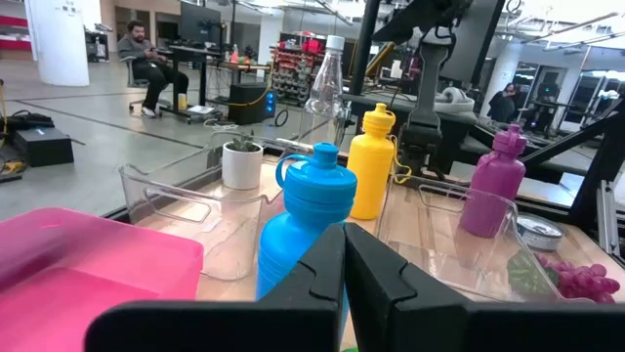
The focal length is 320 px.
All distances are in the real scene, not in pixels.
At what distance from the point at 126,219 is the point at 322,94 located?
0.376 metres

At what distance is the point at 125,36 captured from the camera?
14.044 feet

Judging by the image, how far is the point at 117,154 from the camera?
302.8 centimetres

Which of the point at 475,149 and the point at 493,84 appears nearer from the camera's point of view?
the point at 475,149

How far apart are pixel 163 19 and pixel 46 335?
530.6 cm

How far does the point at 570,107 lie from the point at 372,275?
5.907 m

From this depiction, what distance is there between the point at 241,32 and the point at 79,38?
2257 mm

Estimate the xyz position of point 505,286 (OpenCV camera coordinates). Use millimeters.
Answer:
(257, 144, 423)

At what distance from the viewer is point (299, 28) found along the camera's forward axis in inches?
186.13

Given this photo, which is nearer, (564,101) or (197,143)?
(197,143)

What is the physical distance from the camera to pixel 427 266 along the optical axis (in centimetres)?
44.2

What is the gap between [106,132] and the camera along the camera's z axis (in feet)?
11.706

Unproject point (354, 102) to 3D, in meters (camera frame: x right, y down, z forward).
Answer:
(0.136, -0.268, 1.107)

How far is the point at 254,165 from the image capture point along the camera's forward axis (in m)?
0.591

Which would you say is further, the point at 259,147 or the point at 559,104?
the point at 559,104

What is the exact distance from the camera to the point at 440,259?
464mm

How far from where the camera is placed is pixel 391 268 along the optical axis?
0.072 meters

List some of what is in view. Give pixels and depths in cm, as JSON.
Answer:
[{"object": "blue bottle", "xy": [308, 220], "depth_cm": 19.2}]
